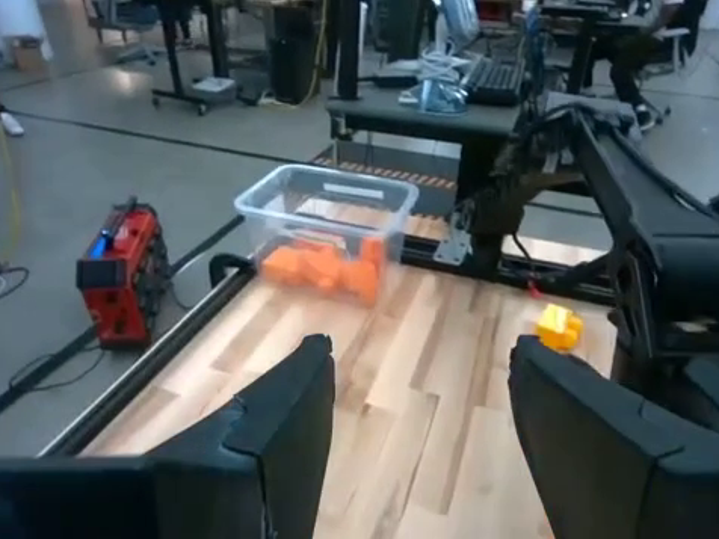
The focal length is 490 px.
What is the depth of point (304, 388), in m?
0.08
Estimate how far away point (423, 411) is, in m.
0.61
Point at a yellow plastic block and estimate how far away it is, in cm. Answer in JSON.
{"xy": [561, 325], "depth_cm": 70.3}
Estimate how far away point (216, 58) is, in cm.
454.7
